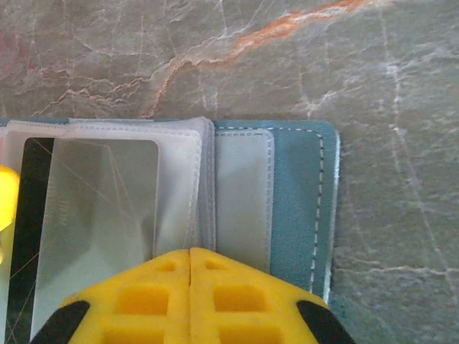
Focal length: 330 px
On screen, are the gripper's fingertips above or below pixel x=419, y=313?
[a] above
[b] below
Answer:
a
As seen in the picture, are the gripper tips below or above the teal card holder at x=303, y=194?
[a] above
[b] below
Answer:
b
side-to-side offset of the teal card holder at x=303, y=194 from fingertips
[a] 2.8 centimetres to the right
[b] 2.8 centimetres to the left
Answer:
a
